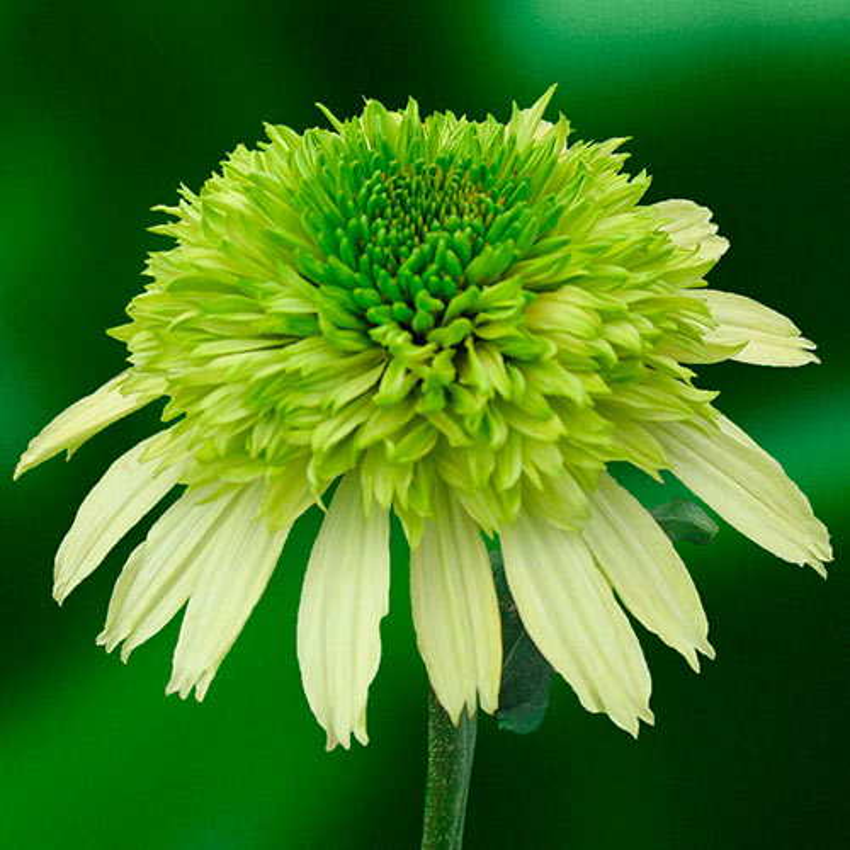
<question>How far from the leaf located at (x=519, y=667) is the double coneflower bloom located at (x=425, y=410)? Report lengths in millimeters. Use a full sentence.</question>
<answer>The actual distance between the double coneflower bloom located at (x=425, y=410) and the leaf located at (x=519, y=667) is close to 41mm.</answer>
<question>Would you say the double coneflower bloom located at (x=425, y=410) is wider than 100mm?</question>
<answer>No</answer>
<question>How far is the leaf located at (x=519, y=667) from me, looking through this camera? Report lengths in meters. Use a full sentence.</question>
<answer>The leaf located at (x=519, y=667) lies at roughly 0.195m from the camera.</answer>
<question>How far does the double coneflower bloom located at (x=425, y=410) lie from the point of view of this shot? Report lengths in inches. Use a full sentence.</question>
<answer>From where the picture was taken, the double coneflower bloom located at (x=425, y=410) is about 6.6in away.</answer>
